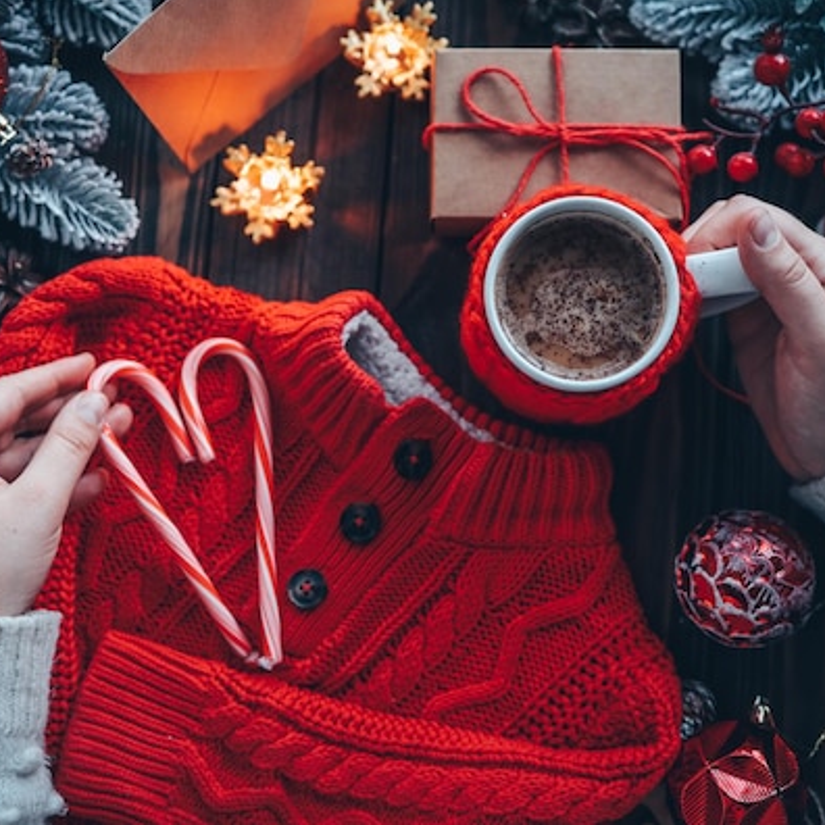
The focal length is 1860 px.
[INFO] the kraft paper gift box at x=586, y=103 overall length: 0.12 m
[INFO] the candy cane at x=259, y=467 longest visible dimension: 0.15 m
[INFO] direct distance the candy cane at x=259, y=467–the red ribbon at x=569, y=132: 0.21 m
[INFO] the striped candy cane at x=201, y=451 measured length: 0.15 m
